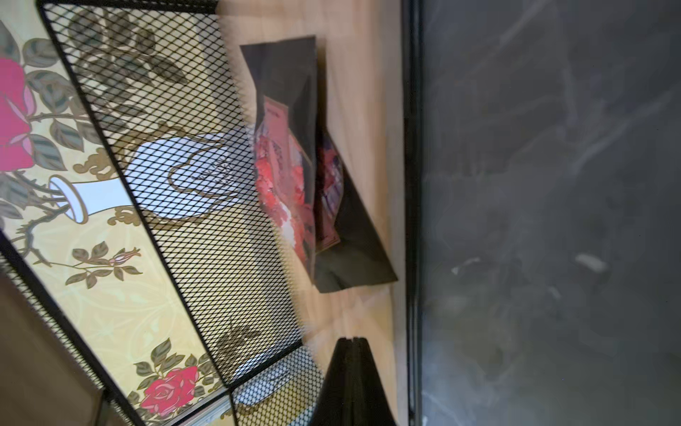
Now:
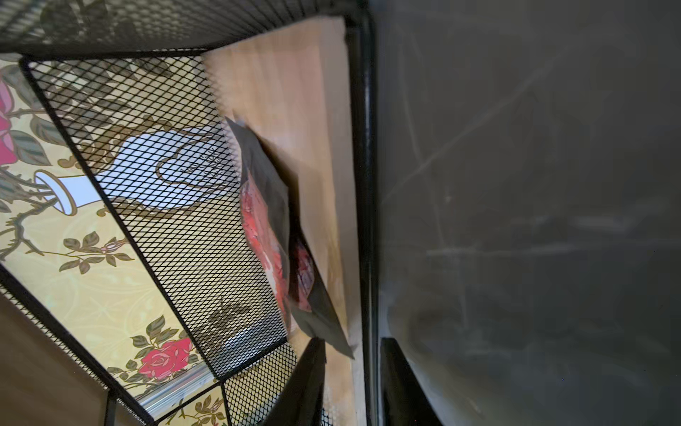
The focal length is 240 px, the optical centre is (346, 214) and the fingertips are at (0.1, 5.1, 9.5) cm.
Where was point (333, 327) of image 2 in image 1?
[367, 247]
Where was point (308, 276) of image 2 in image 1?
[335, 191]
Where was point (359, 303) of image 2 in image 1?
[401, 192]
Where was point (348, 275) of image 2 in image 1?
[390, 150]
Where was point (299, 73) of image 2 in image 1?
out of view
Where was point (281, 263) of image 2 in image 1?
[303, 181]
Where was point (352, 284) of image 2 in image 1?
[393, 165]
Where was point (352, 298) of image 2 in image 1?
[393, 184]
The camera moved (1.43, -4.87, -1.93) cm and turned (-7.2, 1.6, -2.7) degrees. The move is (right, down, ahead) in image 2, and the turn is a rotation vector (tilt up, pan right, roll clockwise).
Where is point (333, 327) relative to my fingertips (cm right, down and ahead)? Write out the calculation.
Same point in image 1: (367, 247)
Lens distortion: small
With the camera's turn undone = (367, 247) rotated by (7.2, -1.6, 2.7) degrees = (359, 217)
Parallax in y = 217 − 327 = -110 px
Pixels from centre = 217 − 214 = 3 px
Depth = (focal length × move down − pixels from centre × move ahead) ÷ parallax = (240 × (-4.87) − 3 × (-1.93)) ÷ (-110) = (-1168.8 − (-5.79)) ÷ (-110) = -1163.01 ÷ (-110) = 10.6 cm
Right of the camera ≈ -0.6 cm
Down from the camera ≈ 4.6 cm
From the fingertips = (right, down, depth) − fingertips = (-0.6, 4.6, 10.6) − (0.1, 5.1, 9.5) = (-0.7, -0.5, 1.1) cm
Is that point where the fingertips would close? maybe
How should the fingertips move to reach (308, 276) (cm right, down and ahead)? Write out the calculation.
Same point in image 1: (335, 191)
Lens distortion: small
With the camera's turn undone = (335, 191) rotated by (7.2, -1.6, 2.7) degrees = (330, 159)
Parallax in y = 159 − 276 = -117 px
Pixels from centre = 159 − 214 = -55 px
Depth = (focal length × move down − pixels from centre × move ahead) ÷ parallax = (240 × (-4.87) − (-55) × (-1.93)) ÷ (-117) = (-1168.8 − 106.15) ÷ (-117) = -1274.95 ÷ (-117) = 10.9 cm
Right of the camera = (x − centre x) × depth ÷ focal length = (308 − 346) × 10.9 ÷ 240 = -1.7 cm
Down from the camera = (y − centre y) × depth ÷ focal length = (276 − 214) × 10.9 ÷ 240 = 2.8 cm
From the fingertips = (right, down, depth) − fingertips = (-1.7, 2.8, 10.9) − (0.1, 5.1, 9.5) = (-1.8, -2.3, 1.4) cm
Is that point where the fingertips would close? no
